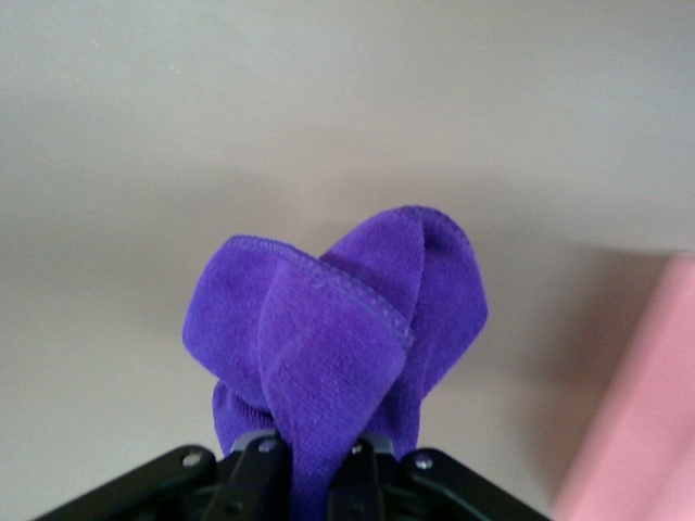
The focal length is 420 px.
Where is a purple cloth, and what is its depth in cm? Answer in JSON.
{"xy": [327, 347], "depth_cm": 11.9}
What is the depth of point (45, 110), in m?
0.301
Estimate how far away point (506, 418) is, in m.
0.380
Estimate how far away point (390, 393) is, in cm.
14.1
